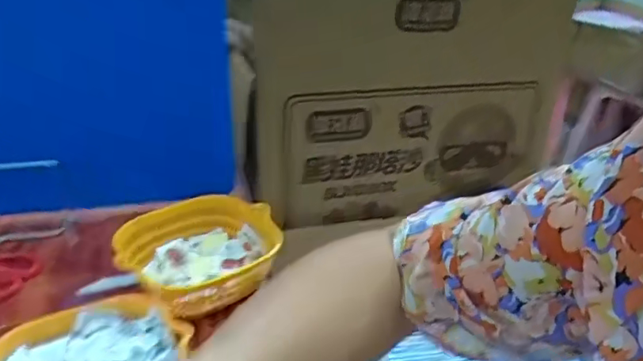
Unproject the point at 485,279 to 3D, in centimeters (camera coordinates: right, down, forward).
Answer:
(8.5, 5.1, 27.5)

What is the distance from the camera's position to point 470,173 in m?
0.956

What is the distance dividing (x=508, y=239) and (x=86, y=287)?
461mm

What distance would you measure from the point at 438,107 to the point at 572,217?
0.631m

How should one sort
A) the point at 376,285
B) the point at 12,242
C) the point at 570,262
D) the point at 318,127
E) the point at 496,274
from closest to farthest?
the point at 570,262 → the point at 496,274 → the point at 376,285 → the point at 12,242 → the point at 318,127

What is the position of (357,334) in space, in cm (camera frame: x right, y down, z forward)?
(2.0, 8.8, 30.2)

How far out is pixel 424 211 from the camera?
335mm

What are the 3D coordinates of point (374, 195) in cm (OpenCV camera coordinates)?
(9.0, 2.6, 89.2)

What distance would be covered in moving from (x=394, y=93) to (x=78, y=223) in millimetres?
483

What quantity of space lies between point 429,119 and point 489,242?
0.613 m

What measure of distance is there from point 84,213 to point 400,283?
49.7 centimetres

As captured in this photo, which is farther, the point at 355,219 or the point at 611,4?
the point at 611,4

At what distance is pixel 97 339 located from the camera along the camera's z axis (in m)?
0.441

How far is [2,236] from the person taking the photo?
25.27 inches

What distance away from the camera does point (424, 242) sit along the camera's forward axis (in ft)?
1.009

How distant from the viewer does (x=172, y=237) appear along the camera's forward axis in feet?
1.955

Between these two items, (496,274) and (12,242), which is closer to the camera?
(496,274)

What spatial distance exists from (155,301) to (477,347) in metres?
0.277

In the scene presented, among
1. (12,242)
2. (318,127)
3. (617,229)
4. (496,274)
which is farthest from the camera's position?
(318,127)

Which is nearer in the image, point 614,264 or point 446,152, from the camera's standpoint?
point 614,264

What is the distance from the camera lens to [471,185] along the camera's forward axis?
97.8 centimetres

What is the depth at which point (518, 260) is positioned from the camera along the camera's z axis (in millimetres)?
260

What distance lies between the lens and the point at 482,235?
0.275m
